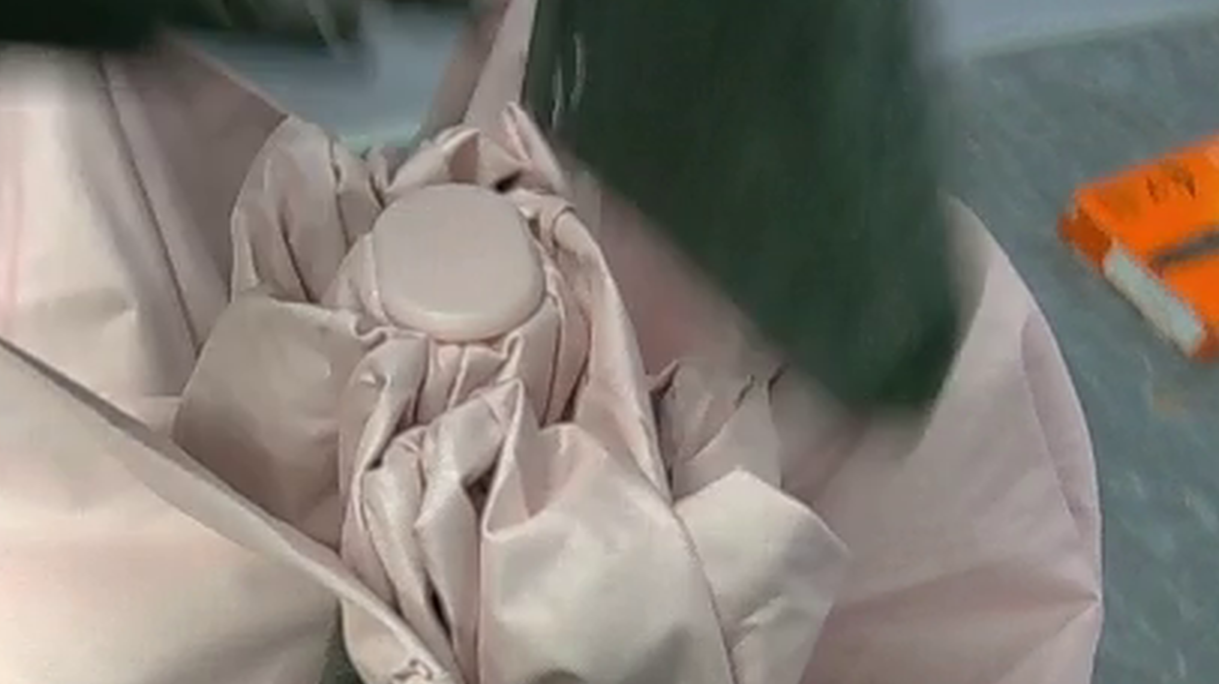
The physical width of the small pink knob near column 457, row 262 comes out to 15 millimeters.
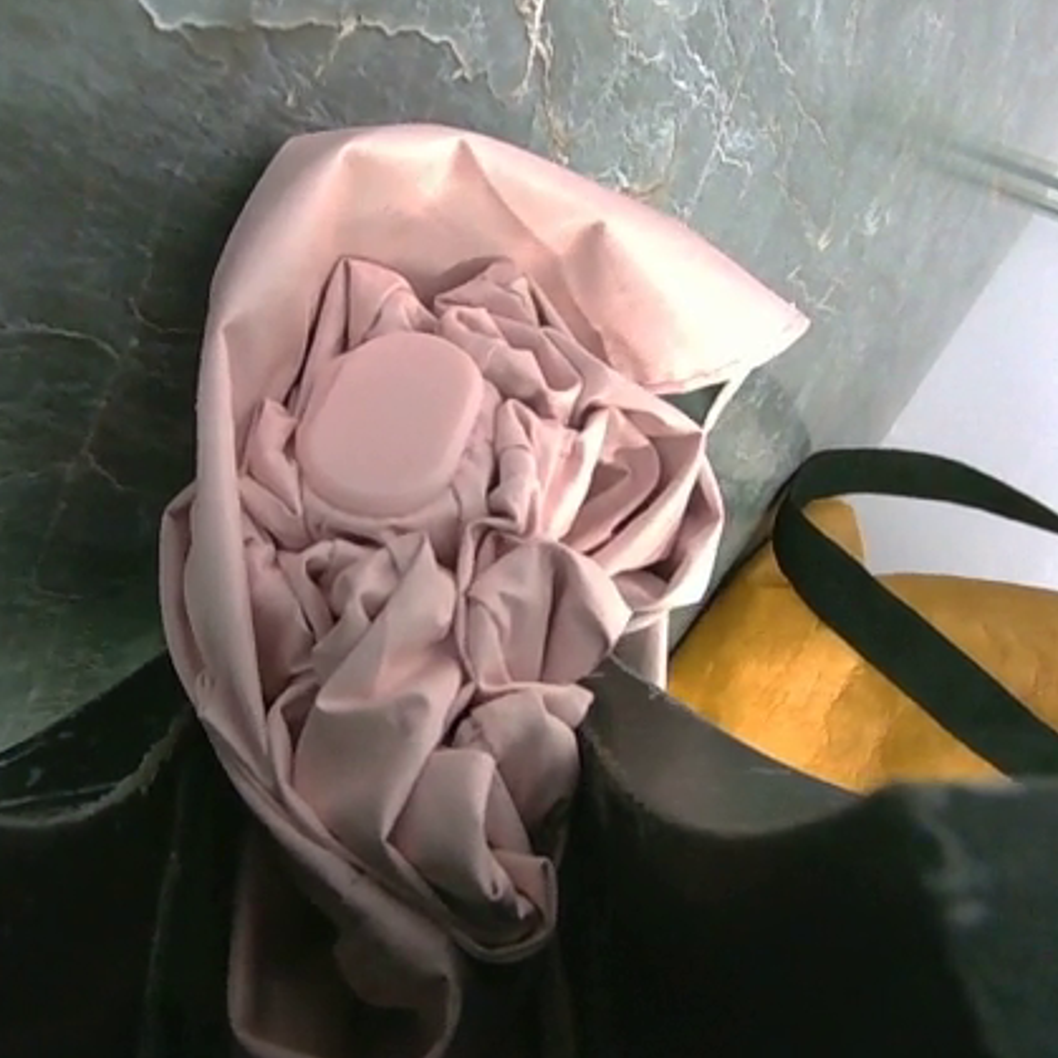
The physical width of the oval pink end cap near column 382, row 433 comes out to 17 millimeters.
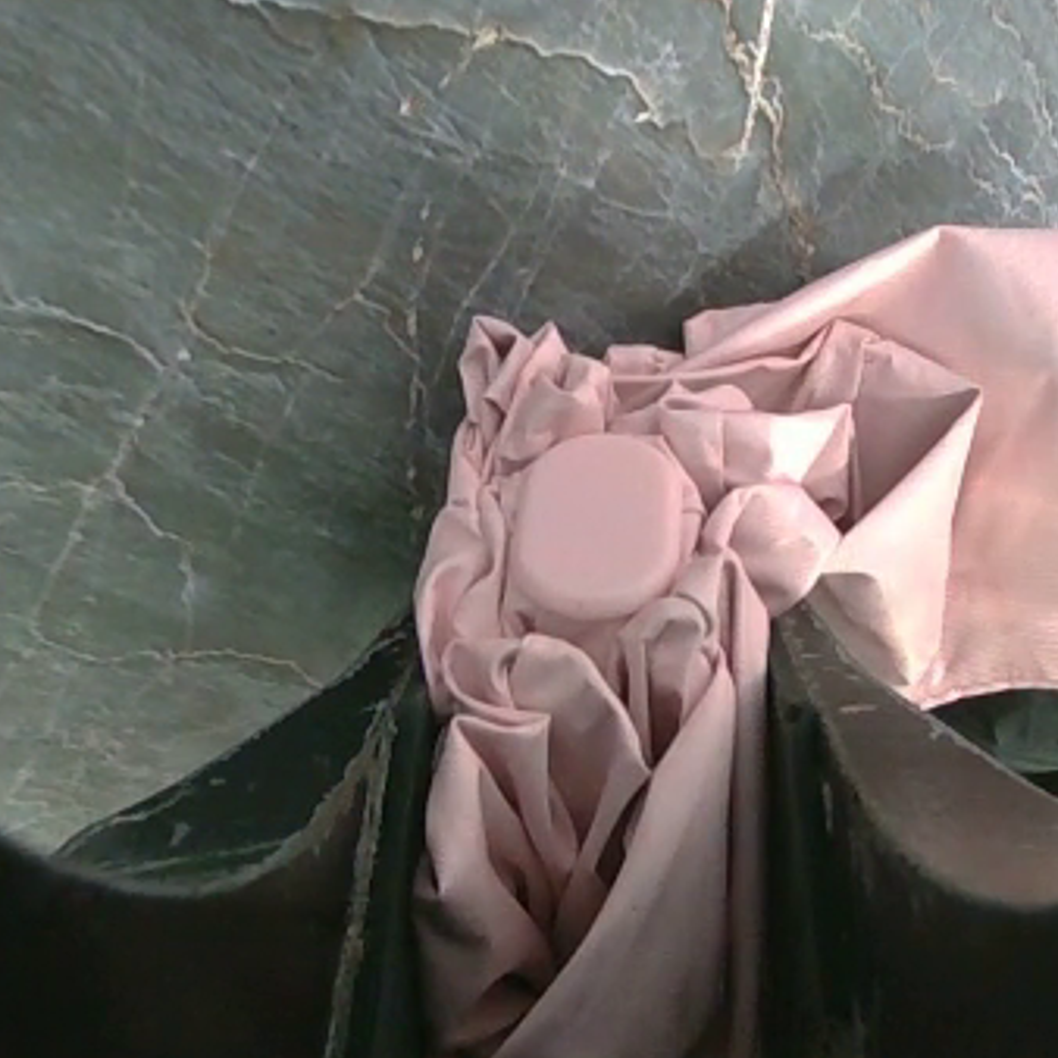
The physical width of the round pink cap near column 596, row 543 comes out to 15 millimeters.
